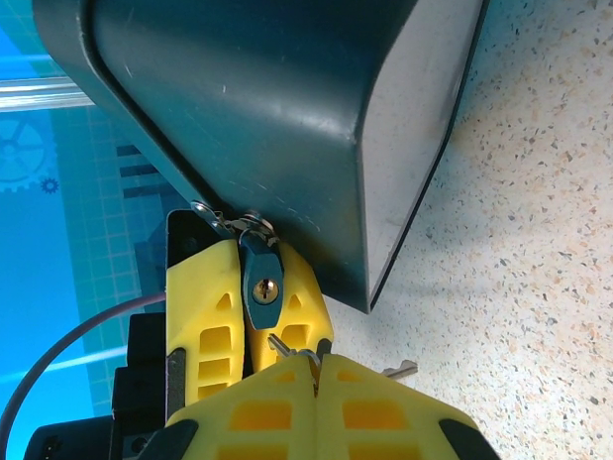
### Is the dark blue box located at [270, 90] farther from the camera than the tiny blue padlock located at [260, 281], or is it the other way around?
The tiny blue padlock.

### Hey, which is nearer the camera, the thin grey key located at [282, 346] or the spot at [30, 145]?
The thin grey key located at [282, 346].

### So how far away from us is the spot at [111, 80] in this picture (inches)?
3 in.

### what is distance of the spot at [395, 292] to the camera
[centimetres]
35 cm.

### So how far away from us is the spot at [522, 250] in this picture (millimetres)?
196 mm.

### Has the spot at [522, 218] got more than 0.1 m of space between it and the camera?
Yes.

